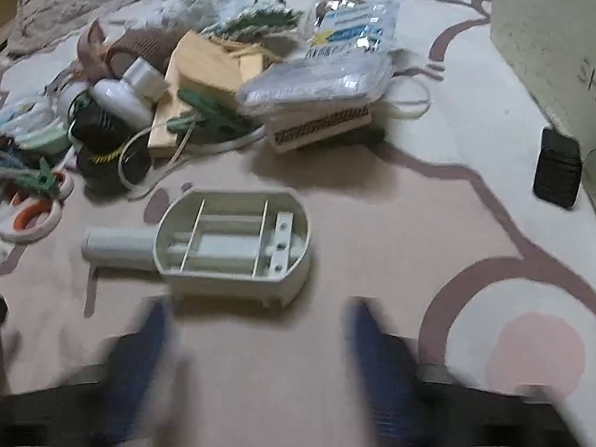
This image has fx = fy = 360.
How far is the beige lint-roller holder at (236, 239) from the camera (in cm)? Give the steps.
Actual span ≈ 4.4 cm
Edges: (194, 295), (205, 189)
Span in the image = sqrt((205 - 194)^2 + (295 - 189)^2) = 107 px
Depth = focal length * actual span / span in the image = 360 * 4.4 / 107 = 14.8 cm
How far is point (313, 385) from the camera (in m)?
0.117
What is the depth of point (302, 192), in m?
0.177
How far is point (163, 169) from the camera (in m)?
0.212
